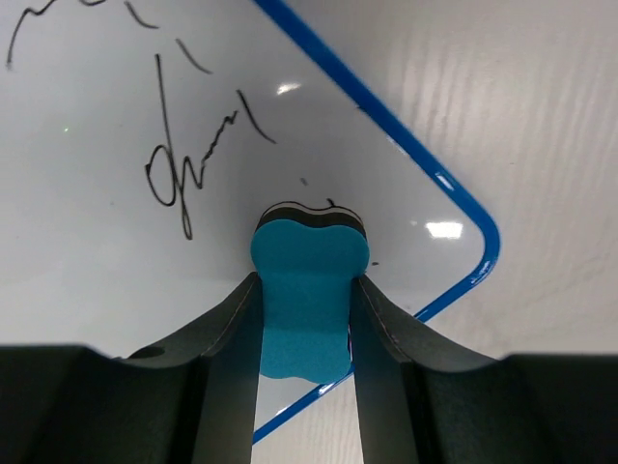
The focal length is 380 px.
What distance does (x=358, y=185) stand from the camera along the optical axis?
0.449 ft

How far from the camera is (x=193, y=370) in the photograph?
5.9cm

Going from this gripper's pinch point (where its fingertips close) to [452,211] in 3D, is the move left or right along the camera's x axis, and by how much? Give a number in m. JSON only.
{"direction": "right", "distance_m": 0.054}

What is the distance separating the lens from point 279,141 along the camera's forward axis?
132 millimetres

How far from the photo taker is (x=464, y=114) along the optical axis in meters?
0.124

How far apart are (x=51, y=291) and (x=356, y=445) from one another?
169 mm

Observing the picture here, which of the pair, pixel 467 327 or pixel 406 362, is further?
pixel 467 327

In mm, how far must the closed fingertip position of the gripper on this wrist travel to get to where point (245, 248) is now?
28

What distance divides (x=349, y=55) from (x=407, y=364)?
0.097 meters

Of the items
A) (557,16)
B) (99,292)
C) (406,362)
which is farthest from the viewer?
(99,292)

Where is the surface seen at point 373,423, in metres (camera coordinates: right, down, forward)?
(0.016, 0.047, 0.095)

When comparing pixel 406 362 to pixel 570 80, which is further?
pixel 570 80

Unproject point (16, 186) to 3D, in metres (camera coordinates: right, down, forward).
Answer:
(-0.116, -0.020, 0.147)

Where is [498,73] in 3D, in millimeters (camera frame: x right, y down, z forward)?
(60, -52, 118)

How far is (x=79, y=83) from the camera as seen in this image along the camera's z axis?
12.9 cm

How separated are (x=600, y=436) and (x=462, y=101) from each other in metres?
0.114

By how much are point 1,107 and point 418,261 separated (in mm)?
165

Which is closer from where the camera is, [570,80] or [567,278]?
[570,80]

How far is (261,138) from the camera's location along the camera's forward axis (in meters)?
0.132

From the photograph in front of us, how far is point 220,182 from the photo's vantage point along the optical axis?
140 millimetres

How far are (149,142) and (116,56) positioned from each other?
29 mm

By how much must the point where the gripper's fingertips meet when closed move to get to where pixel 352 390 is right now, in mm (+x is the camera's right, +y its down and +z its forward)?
(22, 57, 34)

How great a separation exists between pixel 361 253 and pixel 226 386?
0.071 metres

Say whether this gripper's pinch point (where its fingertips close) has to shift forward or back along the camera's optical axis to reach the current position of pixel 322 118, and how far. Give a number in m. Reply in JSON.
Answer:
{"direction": "back", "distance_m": 0.022}

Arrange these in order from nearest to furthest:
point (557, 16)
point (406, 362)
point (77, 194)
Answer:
point (406, 362) < point (557, 16) < point (77, 194)

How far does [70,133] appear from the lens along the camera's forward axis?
0.137m

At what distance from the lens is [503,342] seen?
0.538 feet
